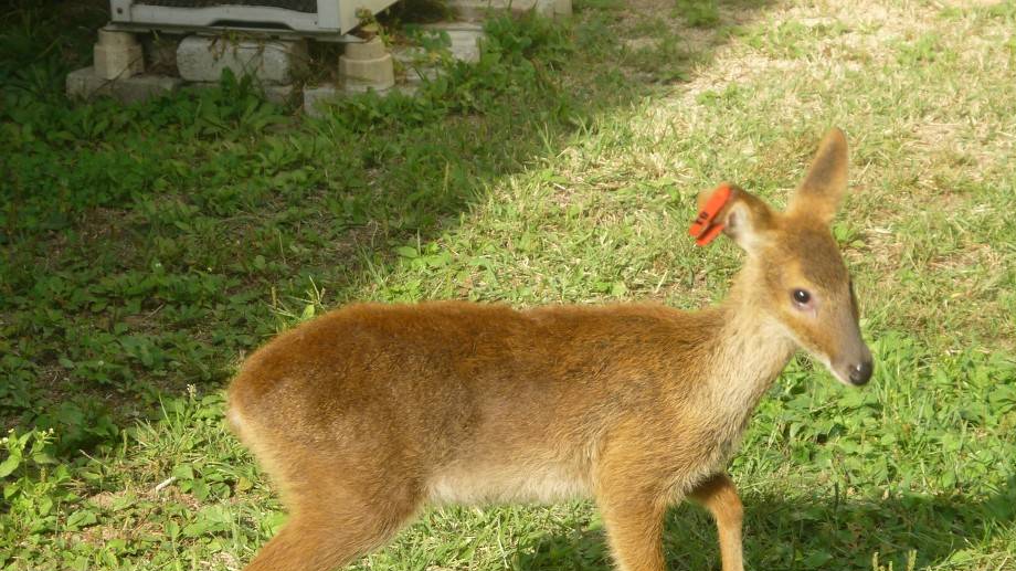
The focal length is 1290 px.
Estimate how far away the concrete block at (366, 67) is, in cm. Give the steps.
Edge pixels: (338, 64), (393, 64)
Physical span ~ 31.7 cm
Span in the image = 393 - 338 = 55 px
Depth = focal length * physical span / span in the image = 1290 * 31.7 / 55 = 743.5 cm
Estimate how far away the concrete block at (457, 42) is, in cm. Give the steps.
Edge pixels: (425, 28), (483, 28)
Physical span ~ 35.6 cm
Span in the image = 483 - 425 = 58 px
Depth = focal length * physical span / span in the image = 1290 * 35.6 / 58 = 791.8 cm
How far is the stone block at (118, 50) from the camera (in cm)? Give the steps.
Edge pixels: (112, 26), (112, 80)
Physical span ~ 31.3 cm
Span in the image = 80 - 26 = 54 px
Depth = focal length * physical span / span in the image = 1290 * 31.3 / 54 = 747.7 cm
